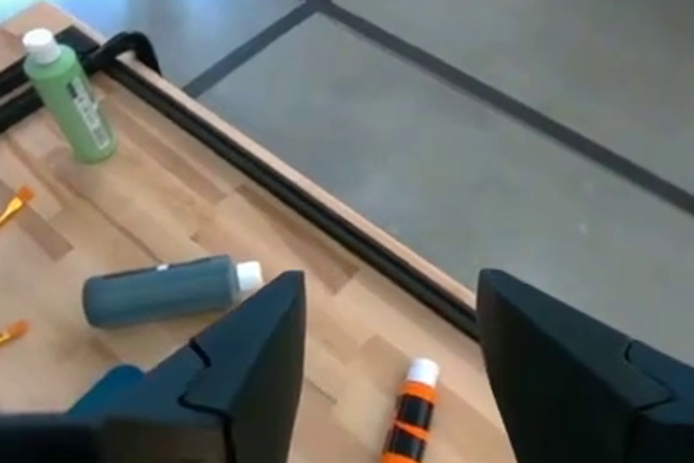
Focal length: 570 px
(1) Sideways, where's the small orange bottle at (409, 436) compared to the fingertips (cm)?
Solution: 3.8 to the right
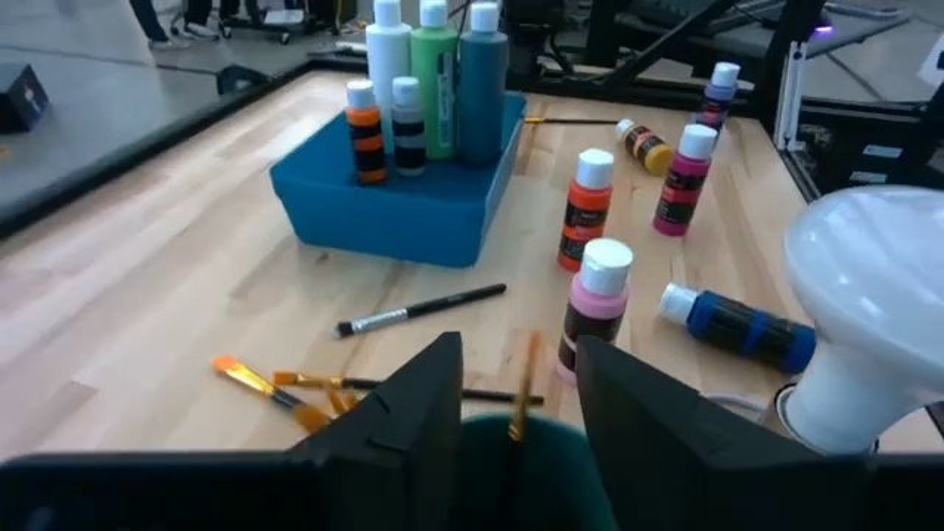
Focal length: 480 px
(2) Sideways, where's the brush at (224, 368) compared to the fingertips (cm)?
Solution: 17.7 to the left
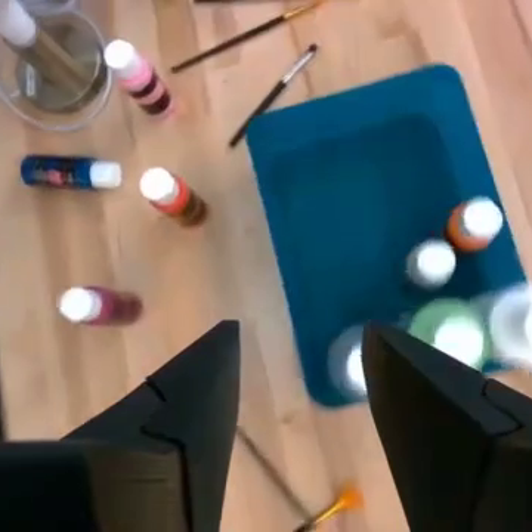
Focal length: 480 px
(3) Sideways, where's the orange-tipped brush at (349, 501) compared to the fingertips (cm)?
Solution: 6.2 to the right
